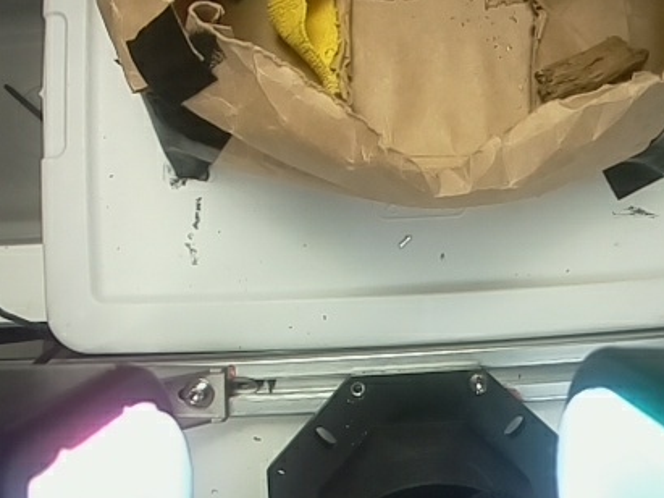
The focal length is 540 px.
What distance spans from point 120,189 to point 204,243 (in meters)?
0.054

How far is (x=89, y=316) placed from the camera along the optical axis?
285 millimetres

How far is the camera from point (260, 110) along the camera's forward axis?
171 millimetres

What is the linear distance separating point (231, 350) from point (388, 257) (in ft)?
0.313

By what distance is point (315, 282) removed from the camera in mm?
283

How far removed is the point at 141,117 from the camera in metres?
0.284

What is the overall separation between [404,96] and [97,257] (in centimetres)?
18.6

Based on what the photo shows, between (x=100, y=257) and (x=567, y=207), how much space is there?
9.89 inches

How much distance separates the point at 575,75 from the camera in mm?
262

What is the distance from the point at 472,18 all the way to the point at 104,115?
0.209m

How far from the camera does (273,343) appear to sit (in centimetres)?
28.4

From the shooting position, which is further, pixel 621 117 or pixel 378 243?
pixel 378 243

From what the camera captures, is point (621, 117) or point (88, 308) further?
point (88, 308)

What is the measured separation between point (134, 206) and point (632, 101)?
23.7 cm

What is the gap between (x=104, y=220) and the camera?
285 millimetres

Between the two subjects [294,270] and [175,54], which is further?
[294,270]

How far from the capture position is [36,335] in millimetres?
293

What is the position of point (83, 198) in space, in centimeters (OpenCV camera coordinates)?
(-13.3, -2.7, 28.4)

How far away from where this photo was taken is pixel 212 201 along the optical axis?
28.4cm

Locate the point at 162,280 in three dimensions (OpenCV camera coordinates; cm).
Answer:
(-9.0, 1.7, 28.5)

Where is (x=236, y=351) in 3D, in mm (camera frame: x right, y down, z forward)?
(-50, 54, 286)
